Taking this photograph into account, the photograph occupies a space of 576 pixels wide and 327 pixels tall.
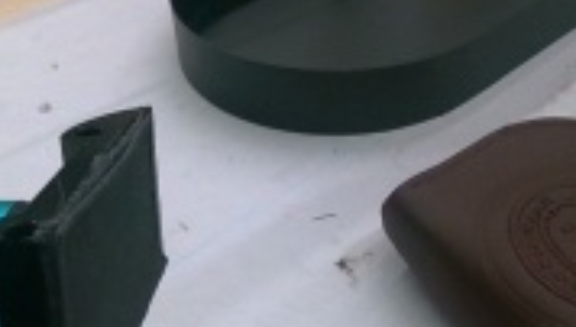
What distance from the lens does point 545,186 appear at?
20.4cm

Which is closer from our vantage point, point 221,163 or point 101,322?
point 101,322

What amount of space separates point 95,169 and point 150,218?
0.021 m

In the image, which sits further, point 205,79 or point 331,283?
point 205,79

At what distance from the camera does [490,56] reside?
286 mm

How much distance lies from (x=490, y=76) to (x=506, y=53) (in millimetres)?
12

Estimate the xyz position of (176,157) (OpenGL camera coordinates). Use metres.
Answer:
(-0.043, 0.003, -0.275)

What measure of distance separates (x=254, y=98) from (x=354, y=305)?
0.330 feet

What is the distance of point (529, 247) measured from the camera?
0.187 meters

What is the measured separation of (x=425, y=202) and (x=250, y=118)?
105 millimetres

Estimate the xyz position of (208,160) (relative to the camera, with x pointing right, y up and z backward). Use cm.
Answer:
(-3.0, 0.1, -27.3)

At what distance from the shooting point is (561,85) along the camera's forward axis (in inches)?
11.56

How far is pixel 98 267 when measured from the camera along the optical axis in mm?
87

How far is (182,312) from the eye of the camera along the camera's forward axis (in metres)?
0.217

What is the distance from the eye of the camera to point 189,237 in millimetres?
242

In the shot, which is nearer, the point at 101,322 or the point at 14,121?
the point at 101,322

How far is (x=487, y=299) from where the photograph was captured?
179 millimetres
